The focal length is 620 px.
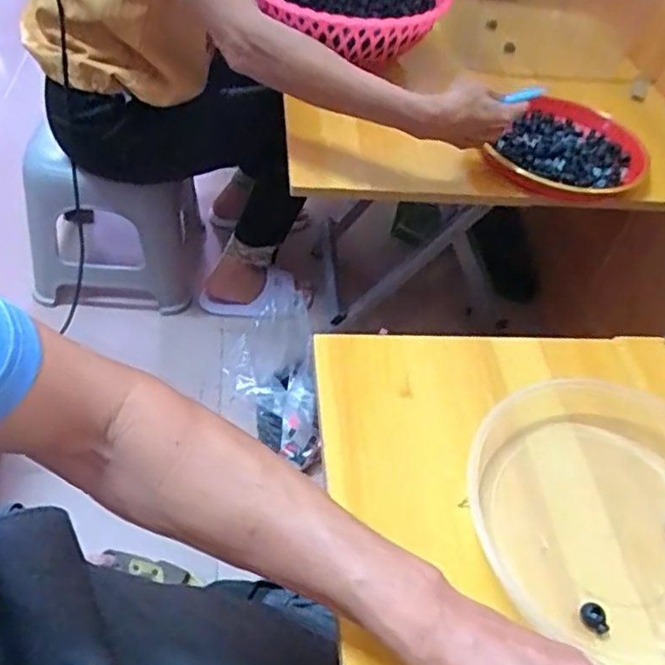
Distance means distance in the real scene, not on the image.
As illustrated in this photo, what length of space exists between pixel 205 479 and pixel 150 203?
3.434 feet

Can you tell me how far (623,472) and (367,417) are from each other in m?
0.213

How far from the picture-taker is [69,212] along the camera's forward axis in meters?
1.049

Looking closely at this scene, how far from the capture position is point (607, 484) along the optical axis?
1.704 ft

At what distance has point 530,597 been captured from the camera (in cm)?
45.1

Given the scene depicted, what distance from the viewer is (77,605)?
45.0cm

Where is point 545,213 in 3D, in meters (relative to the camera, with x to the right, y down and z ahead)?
(0.369, -0.208, 1.100)

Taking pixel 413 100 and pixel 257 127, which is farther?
pixel 257 127

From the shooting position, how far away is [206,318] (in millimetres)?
1240

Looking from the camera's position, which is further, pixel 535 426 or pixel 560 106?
pixel 560 106

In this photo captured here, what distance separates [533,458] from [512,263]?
75.3 centimetres

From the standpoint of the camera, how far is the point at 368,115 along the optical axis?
68.5 centimetres

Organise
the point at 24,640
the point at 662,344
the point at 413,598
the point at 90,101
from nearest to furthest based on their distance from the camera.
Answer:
the point at 413,598 → the point at 24,640 → the point at 662,344 → the point at 90,101

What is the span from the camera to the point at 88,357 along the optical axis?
35.9cm

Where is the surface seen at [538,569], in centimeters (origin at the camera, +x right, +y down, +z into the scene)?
(14.9, 17.1, 46.5)

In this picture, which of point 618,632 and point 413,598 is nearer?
point 413,598

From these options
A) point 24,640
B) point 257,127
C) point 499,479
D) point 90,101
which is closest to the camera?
point 24,640

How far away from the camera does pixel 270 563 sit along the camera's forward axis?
36.3 cm

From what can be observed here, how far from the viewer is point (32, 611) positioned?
0.436 m

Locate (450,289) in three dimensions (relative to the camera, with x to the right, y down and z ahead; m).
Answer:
(0.244, -0.090, 1.304)

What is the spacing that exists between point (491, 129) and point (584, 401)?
0.313 metres

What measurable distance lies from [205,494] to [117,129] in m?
0.738

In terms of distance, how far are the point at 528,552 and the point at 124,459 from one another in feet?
0.989
